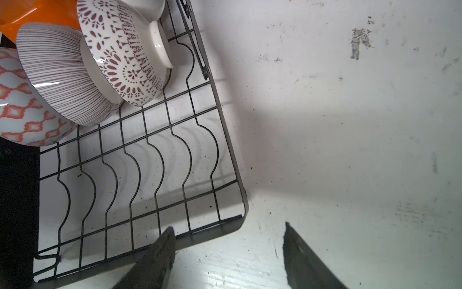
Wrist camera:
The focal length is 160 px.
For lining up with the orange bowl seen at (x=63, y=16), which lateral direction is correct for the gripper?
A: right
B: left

B: left

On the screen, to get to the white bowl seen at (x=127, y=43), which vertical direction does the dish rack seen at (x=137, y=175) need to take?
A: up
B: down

A: up

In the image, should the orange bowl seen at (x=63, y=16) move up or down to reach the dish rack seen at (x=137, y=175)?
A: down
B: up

A: down

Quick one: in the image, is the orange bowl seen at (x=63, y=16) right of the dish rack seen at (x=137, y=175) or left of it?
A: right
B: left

B: left

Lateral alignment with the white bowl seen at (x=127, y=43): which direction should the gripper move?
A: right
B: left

B: left

